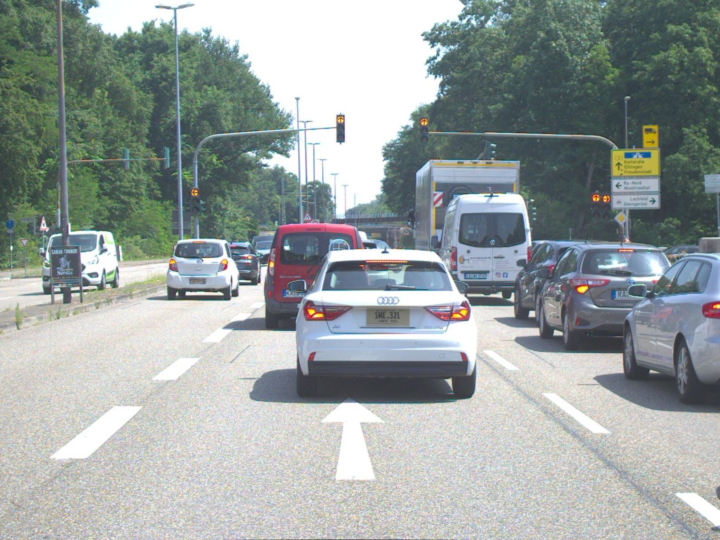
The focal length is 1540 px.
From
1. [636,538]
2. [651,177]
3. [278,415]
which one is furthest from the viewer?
[651,177]

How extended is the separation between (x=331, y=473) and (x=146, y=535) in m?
2.19

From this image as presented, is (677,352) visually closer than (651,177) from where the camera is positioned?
Yes

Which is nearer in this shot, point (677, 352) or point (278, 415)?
point (278, 415)

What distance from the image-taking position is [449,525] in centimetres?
821

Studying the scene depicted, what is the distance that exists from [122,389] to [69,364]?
2.95 meters

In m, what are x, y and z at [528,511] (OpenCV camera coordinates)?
(0.94, 1.33, 8.60)

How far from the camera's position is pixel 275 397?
14.6 meters

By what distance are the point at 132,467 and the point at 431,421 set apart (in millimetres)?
3382

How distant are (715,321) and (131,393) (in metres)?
5.53

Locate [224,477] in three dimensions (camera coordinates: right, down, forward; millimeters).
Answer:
(-864, 1321, 9855)

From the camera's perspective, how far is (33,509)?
8.60 meters

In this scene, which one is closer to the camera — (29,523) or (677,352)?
(29,523)

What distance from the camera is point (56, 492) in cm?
915

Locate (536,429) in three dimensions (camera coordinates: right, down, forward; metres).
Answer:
(1.41, 1.27, 12.36)

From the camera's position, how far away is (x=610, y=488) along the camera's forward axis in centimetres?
944

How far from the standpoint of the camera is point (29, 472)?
982 cm

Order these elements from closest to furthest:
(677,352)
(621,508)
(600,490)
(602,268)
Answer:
(621,508) → (600,490) → (677,352) → (602,268)

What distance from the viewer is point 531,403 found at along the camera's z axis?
14369mm

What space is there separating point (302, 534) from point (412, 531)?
576 millimetres

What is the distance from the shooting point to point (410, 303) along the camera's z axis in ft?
46.1

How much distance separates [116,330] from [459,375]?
1135 centimetres

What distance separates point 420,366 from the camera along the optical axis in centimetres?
1407
